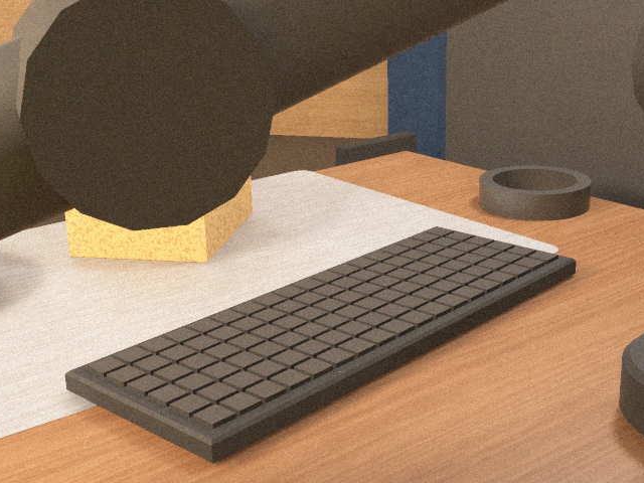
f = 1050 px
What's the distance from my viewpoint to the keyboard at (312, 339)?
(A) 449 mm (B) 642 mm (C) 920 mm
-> B
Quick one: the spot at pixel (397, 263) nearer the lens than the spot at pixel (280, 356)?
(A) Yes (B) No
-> B
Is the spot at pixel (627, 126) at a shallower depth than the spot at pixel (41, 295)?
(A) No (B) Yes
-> A
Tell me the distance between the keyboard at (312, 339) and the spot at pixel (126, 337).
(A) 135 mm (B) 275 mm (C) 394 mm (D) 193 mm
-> A
